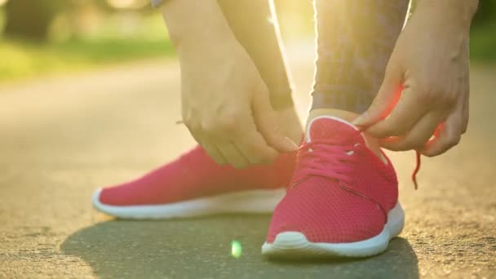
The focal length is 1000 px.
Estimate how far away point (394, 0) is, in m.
0.899
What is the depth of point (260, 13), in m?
0.970
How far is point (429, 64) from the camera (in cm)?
78.4
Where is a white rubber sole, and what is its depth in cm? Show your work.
Location: (197, 205)
Edges: (98, 210), (282, 197)
Size in the image = sqrt((282 - 98)^2 + (210 - 197)^2) = 184 px
Actual size ≈ 19.2 cm
Distance from the camera = focal length * actual size / size in the image = 1000 * 19.2 / 184 = 104.3 cm
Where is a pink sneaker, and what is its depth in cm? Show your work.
Location: (198, 188)
Edges: (92, 200), (290, 179)
Size in the image = sqrt((290 - 92)^2 + (200 - 179)^2) = 199 px
Actual size ≈ 20.6 cm
Distance from the camera = focal length * actual size / size in the image = 1000 * 20.6 / 199 = 103.5 cm
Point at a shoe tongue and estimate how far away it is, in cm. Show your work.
Location: (332, 130)
Edges: (307, 127), (362, 135)
Size in the image = sqrt((362 - 307)^2 + (135 - 127)^2) = 56 px
Actual size ≈ 4.8 cm
Distance from the camera = focal length * actual size / size in the image = 1000 * 4.8 / 56 = 85.7 cm
